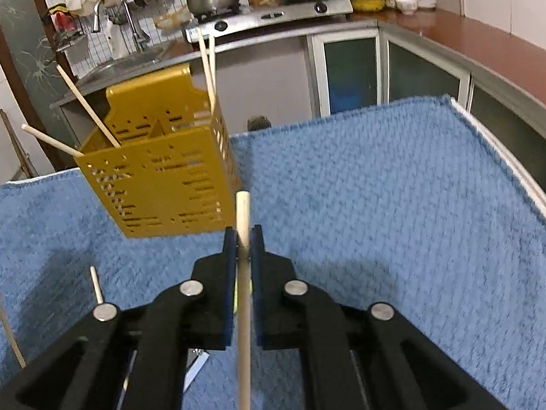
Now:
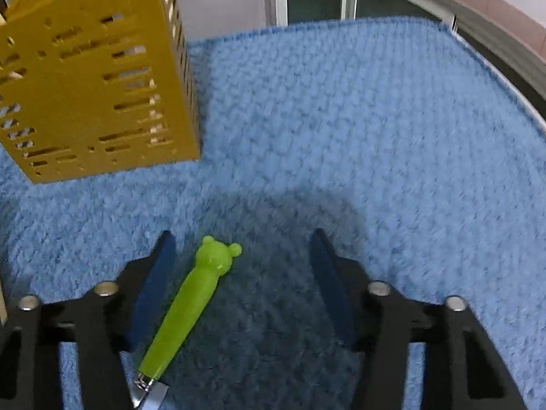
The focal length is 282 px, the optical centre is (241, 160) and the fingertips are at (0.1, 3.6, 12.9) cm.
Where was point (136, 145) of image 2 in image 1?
[202, 220]
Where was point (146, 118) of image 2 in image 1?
[209, 205]
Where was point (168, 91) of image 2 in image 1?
[222, 192]
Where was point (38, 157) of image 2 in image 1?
[134, 221]
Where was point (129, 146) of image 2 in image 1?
[197, 220]
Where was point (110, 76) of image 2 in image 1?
[187, 182]
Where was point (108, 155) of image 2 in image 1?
[183, 224]
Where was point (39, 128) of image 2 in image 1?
[137, 206]
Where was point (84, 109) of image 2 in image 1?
[170, 198]
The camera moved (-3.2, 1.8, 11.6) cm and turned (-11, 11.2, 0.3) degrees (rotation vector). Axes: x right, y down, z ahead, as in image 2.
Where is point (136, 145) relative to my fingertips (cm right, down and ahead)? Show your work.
Match in image 1: (202, 220)
Lens distortion: too large to triangulate
Estimated depth ≈ 17.9 cm
Right of the camera ≈ -7.0 cm
Down from the camera ≈ -1.0 cm
From the fingertips = (right, down, depth) − fingertips = (-7.0, -1.0, 17.9) − (0.1, 3.6, 12.9) = (-7.1, -4.6, 5.0) cm
Would the fingertips close on that exact spot? no
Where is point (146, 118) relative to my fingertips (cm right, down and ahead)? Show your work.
Match in image 1: (209, 205)
Lens distortion: too large to triangulate
Estimated depth ≈ 16.5 cm
Right of the camera ≈ -5.8 cm
Down from the camera ≈ -2.6 cm
From the fingertips = (right, down, depth) − fingertips = (-5.8, -2.6, 16.5) − (0.1, 3.6, 12.9) = (-5.9, -6.2, 3.6) cm
Would the fingertips close on that exact spot? no
